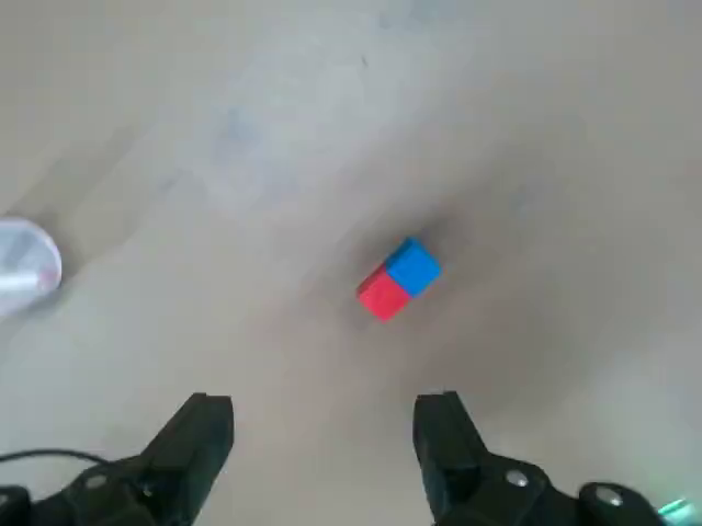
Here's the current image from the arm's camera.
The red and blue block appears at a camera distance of thirty-six centimetres.
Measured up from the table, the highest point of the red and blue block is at four centimetres.
